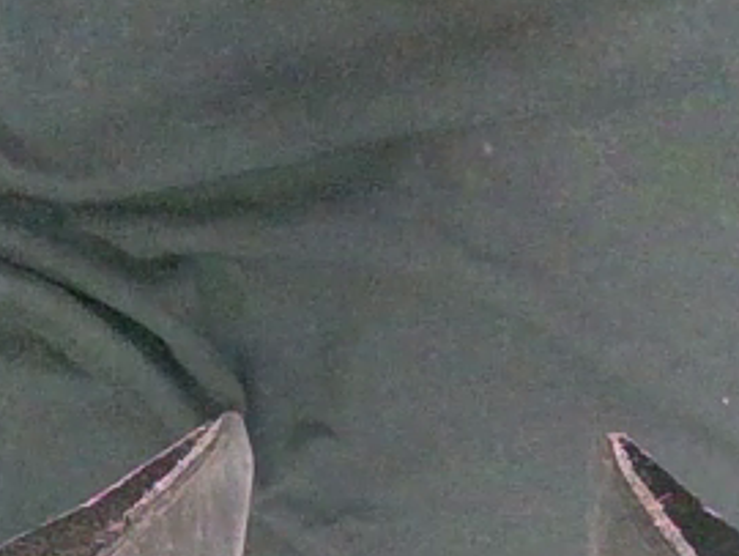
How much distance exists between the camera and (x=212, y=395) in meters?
0.285

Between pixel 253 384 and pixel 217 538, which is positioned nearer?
pixel 217 538

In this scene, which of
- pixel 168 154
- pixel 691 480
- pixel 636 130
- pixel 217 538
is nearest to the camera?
pixel 217 538

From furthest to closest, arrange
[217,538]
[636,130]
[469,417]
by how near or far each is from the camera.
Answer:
[469,417] > [636,130] > [217,538]

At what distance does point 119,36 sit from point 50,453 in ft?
0.380

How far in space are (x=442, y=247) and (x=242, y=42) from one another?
0.078 meters

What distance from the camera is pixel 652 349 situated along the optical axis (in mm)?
332

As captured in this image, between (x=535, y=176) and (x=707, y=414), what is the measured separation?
4.58 inches

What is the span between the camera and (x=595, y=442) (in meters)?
0.345

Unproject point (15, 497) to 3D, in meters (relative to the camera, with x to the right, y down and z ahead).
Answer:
(-0.097, 0.060, 0.300)

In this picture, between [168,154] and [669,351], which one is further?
[669,351]

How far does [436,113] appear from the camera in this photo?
0.911 ft

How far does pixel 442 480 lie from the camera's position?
0.335 meters

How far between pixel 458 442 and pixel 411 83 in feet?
0.381

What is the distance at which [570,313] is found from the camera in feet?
1.043

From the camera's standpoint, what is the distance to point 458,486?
0.338 meters

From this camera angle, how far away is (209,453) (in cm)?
13.4

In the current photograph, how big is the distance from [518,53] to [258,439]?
5.08 inches

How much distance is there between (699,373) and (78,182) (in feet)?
0.660

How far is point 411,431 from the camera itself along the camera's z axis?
0.324 meters

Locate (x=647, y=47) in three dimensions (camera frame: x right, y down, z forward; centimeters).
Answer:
(7.5, -6.1, 28.4)

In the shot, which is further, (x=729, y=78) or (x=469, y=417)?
(x=469, y=417)

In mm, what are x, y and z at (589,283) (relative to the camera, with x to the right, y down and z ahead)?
(66, 2, 315)
